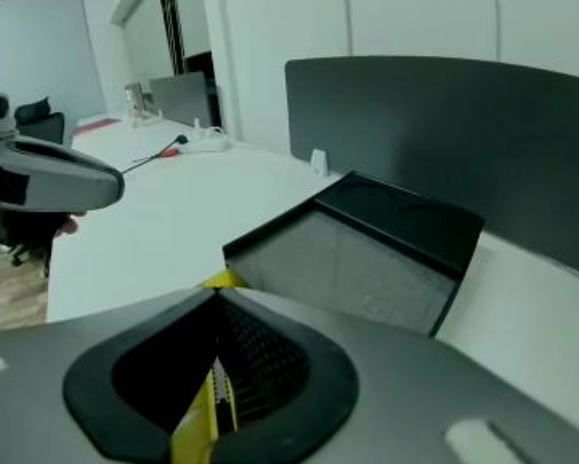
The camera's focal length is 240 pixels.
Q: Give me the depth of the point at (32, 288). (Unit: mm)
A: 1015 mm
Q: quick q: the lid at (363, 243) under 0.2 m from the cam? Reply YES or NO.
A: NO
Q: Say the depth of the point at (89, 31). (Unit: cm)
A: 138.4 cm
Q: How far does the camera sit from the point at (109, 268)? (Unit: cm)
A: 32.0 cm
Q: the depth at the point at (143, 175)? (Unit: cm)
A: 58.1 cm
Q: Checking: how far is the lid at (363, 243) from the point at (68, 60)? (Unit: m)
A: 3.122 m
